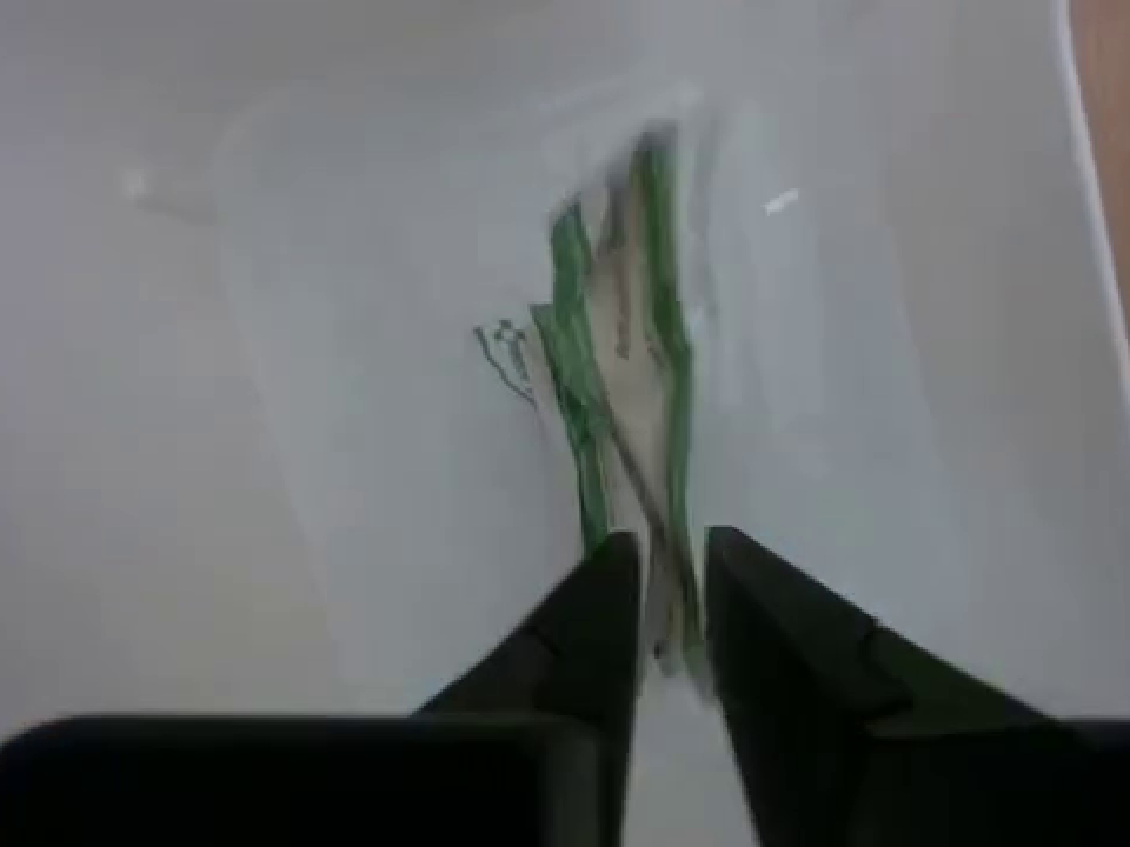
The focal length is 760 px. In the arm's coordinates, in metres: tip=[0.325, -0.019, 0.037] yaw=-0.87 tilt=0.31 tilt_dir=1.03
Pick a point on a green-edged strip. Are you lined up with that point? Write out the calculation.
Green-edged strip: pixel (629, 389)
Spot straight below the gripper: (670, 513)
Gap right in the picture ≈ -0.008 m
Gap up in the picture ≈ 0.023 m
Picture right, in the arm's axes = (cos(yaw), sin(yaw)) = (cos(-0.87), sin(-0.87)) = (0.645, -0.764)
Picture up, in the arm's axes = (-sin(yaw), cos(yaw)) = (0.764, 0.645)
Move = gap right × picture right + gap up × picture up = -0.008 × (0.645, -0.764) + 0.023 × (0.764, 0.645) = (0.012, 0.021) m
Goal = tip + move = (0.325, -0.019) + (0.012, 0.021) = (0.337, 0.002) m
Length of the move = √(0.012² + 0.021²) = 0.024 m
Lined up (within 0.02 m)? 0.024 ≥ 0.02, so no
